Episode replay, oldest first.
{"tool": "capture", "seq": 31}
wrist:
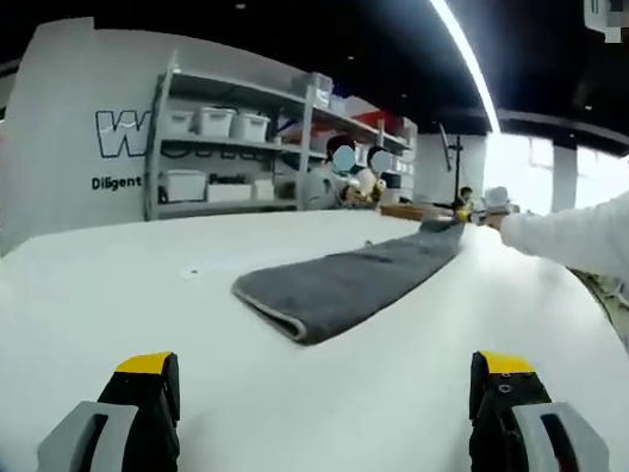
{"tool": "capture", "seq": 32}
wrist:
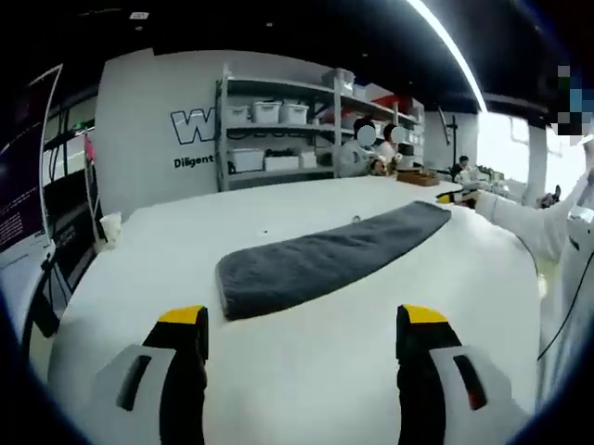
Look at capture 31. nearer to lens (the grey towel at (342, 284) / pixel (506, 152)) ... the grey towel at (342, 284)
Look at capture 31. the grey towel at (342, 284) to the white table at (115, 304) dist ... 1 ft
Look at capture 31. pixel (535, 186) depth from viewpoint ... 13 ft
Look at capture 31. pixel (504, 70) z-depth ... 8 ft
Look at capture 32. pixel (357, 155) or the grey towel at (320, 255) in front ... the grey towel at (320, 255)
